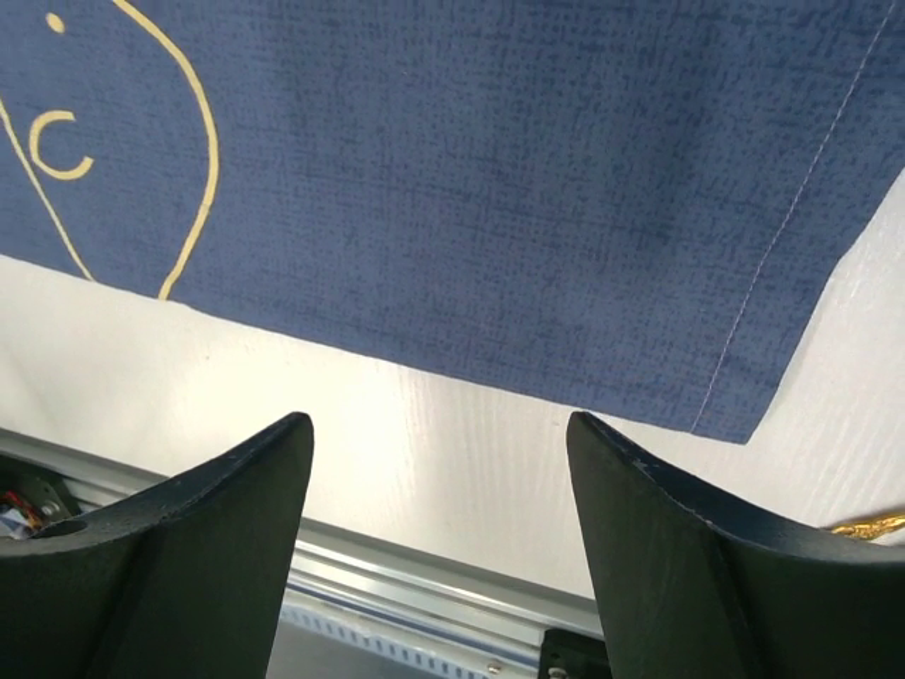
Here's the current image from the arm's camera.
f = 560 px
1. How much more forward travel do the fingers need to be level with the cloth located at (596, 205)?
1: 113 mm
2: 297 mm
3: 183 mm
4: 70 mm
4
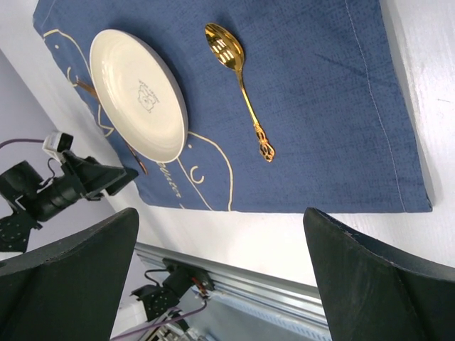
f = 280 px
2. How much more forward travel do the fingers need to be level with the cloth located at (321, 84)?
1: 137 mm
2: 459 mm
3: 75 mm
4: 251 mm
1
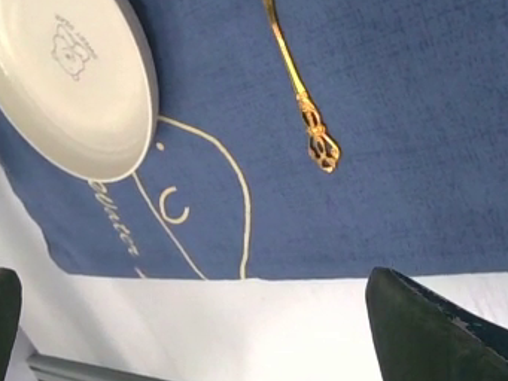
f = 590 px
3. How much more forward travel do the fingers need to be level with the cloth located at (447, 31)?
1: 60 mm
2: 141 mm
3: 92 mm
2
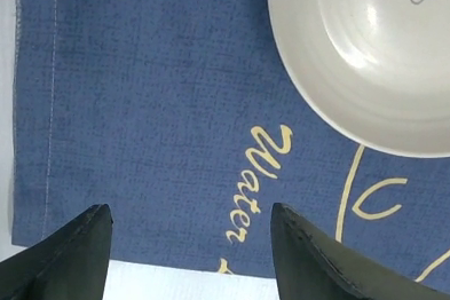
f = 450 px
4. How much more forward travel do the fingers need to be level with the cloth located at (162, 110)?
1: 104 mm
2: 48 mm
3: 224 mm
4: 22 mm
1
